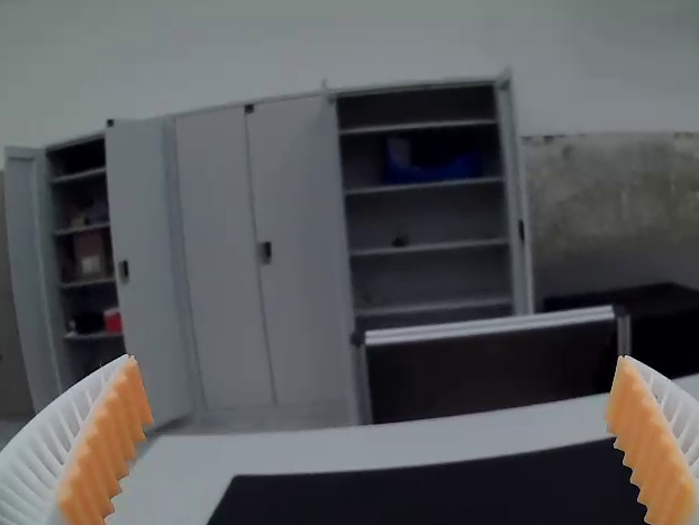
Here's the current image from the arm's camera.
[request] Check if the spot at (205, 82) is closer to camera than the spot at (543, 487).
[reply] nope
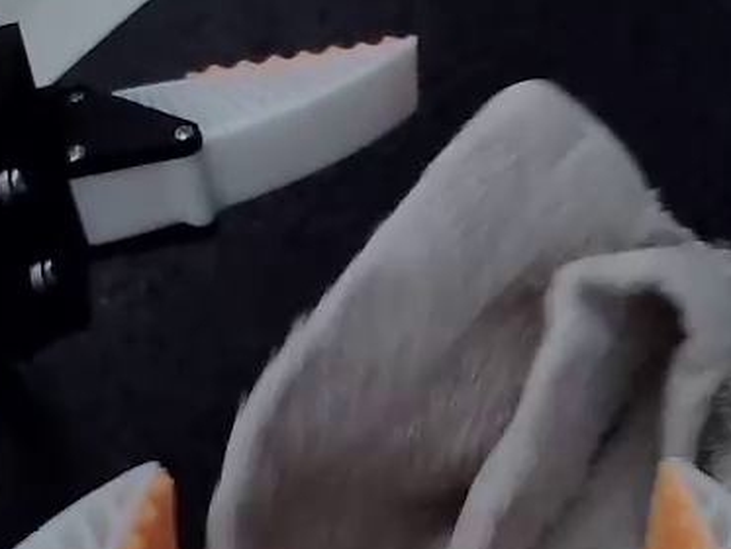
[request] Check if the spot at (75, 8) is closer to camera than the spot at (212, 467).
[reply] nope
